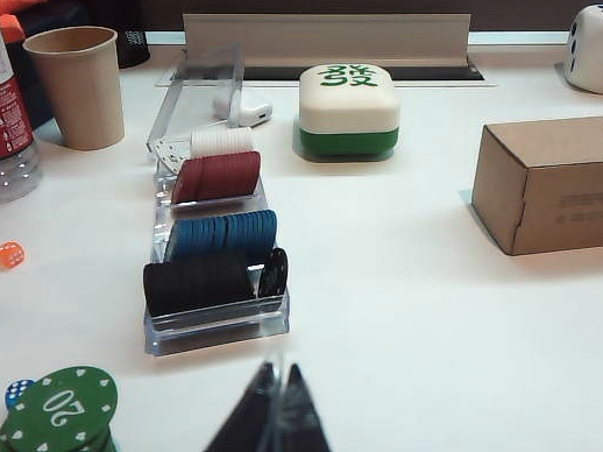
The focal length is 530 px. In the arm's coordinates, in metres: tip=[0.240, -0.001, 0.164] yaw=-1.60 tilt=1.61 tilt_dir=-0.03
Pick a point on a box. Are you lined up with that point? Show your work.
Box: at (559, 184)
Where the gripper would land if lowered vertically: below the image
Error right in the image ≈ 0.146 m
Error up in the image ≈ 0.225 m
Image right, in the arm's axes = (cos(yaw), sin(yaw)) = (cos(-1.60), sin(-1.60)) = (-0.029, -1.000)
Image up, in the arm's axes = (-sin(yaw), cos(yaw)) = (1.000, -0.029)
Move = error right × image right + error up × image up = 0.146 × (-0.029, -1.000) + 0.225 × (1.000, -0.029) = (0.221, -0.153) m
New position = tip + move = (0.240, -0.001) + (0.221, -0.153) = (0.461, -0.154) m
Length of the move = √(0.221² + (-0.153)²) = 0.269 m
Lined up (within 0.02 m)? 0.269 ≥ 0.02, so no
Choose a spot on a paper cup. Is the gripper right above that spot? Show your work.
Paper cup: at (76, 62)
Where the gripper would land if lowered vertically: below the image
Error right in the image ≈ -0.201 m
Error up in the image ≈ 0.356 m
Image right, in the arm's axes = (cos(yaw), sin(yaw)) = (cos(-1.60), sin(-1.60)) = (-0.029, -1.000)
Image up, in the arm's axes = (-sin(yaw), cos(yaw)) = (1.000, -0.029)
Move = error right × image right + error up × image up = -0.201 × (-0.029, -1.000) + 0.356 × (1.000, -0.029) = (0.362, 0.191) m
New position = tip + move = (0.240, -0.001) + (0.362, 0.191) = (0.602, 0.190) m
Length of the move = √(0.362² + 0.191²) = 0.409 m
Lined up (within 0.02 m)? 0.409 ≥ 0.02, so no
